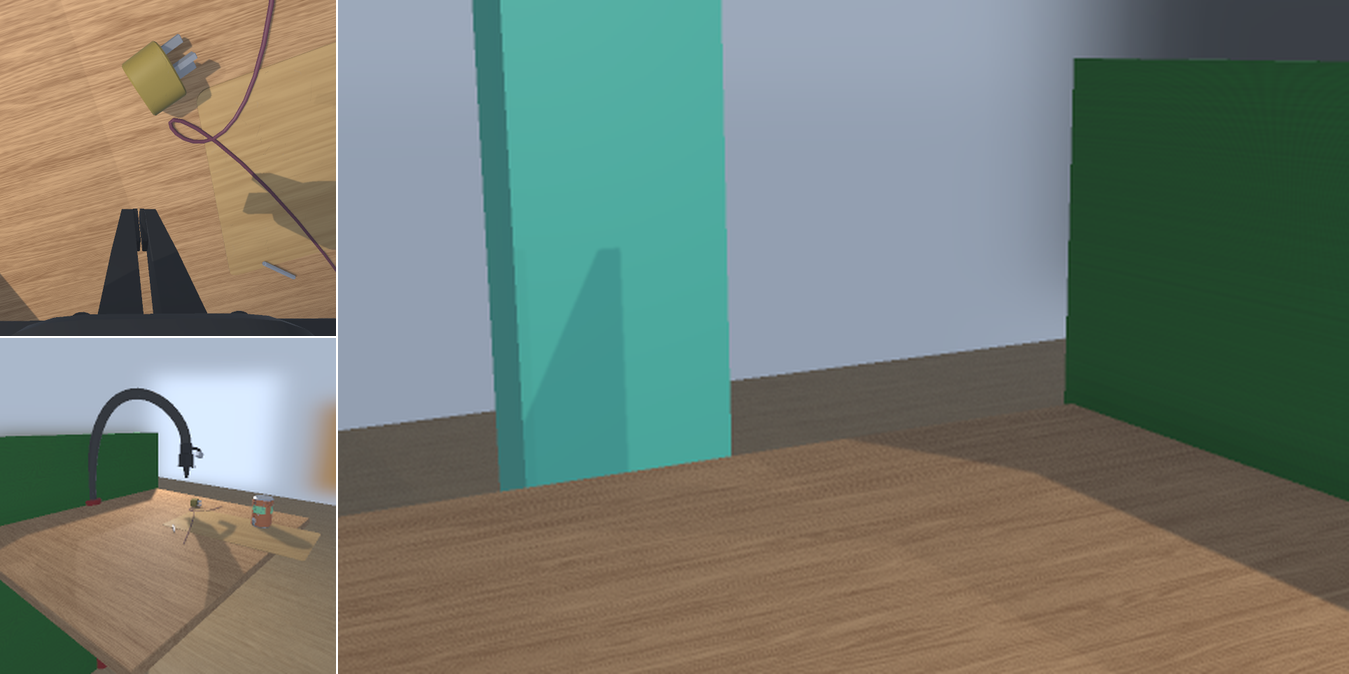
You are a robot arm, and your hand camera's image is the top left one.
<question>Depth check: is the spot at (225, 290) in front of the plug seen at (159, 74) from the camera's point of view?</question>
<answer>no</answer>
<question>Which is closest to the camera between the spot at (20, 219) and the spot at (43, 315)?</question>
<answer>the spot at (20, 219)</answer>
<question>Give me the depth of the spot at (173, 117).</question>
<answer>approximately 23.8 cm</answer>
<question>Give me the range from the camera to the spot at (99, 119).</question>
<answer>approximately 22.2 cm</answer>
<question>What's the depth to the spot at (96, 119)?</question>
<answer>approximately 22.1 cm</answer>
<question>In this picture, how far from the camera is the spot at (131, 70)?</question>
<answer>approximately 17.8 cm</answer>
